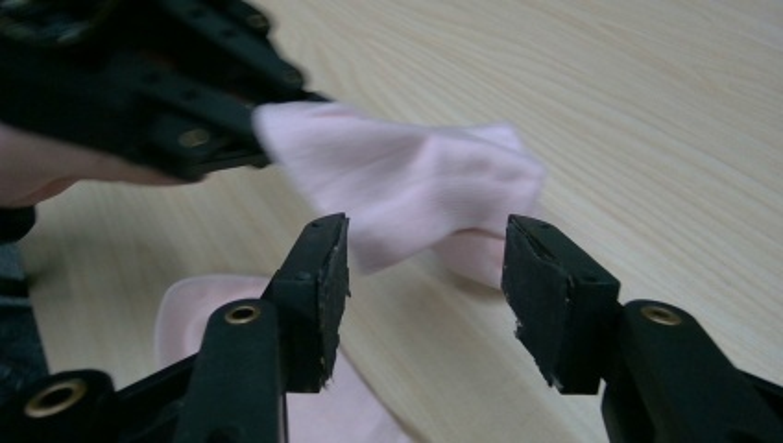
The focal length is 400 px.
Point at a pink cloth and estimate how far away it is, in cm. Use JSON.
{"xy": [427, 185], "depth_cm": 12.8}
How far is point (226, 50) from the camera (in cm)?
12.7
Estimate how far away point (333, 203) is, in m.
0.124
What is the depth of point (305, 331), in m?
0.072
